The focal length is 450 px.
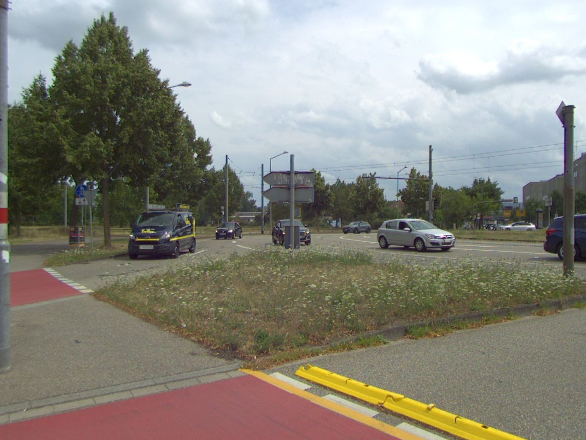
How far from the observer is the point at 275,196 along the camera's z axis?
15.1 metres

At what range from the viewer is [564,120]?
9983 mm

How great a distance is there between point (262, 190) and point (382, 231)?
9.64 m

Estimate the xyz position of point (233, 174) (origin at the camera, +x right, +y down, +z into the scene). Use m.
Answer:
(-8.91, -6.48, 66.73)

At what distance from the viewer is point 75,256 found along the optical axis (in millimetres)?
16989

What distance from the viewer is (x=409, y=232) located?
2119cm

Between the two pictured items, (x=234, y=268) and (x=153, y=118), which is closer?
(x=234, y=268)

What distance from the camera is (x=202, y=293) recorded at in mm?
8050

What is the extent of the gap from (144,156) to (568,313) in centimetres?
1995

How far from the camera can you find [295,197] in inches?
595

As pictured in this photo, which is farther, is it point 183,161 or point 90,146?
point 183,161

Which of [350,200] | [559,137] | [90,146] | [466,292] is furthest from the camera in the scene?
[350,200]

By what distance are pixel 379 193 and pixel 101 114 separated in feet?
194

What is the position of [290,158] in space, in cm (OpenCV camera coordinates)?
(-10, -195, 1504)

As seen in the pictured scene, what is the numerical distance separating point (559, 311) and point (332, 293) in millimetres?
3502

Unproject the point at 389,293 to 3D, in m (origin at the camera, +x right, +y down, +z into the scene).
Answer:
(1.50, 1.10, 7.14)

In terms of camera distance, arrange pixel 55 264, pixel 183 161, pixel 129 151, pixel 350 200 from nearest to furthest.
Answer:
pixel 55 264, pixel 129 151, pixel 183 161, pixel 350 200

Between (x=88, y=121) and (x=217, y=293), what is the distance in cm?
1876

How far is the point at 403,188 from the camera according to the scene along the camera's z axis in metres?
76.7

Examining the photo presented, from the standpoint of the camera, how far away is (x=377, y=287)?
757 centimetres

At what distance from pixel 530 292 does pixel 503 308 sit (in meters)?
0.80

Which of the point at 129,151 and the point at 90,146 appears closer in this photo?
the point at 90,146

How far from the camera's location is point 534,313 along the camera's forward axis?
280 inches
